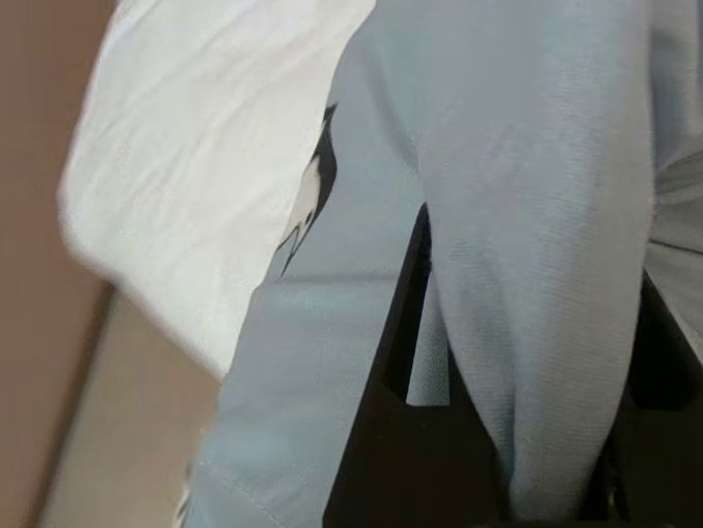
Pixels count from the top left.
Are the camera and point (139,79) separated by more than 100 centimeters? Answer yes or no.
no
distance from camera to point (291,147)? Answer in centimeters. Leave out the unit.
64.0
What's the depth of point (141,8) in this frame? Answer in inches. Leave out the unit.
33.8
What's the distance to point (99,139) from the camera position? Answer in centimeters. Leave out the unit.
86.9
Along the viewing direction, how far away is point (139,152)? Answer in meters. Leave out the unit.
0.807
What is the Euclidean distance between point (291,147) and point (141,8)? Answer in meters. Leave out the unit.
0.357
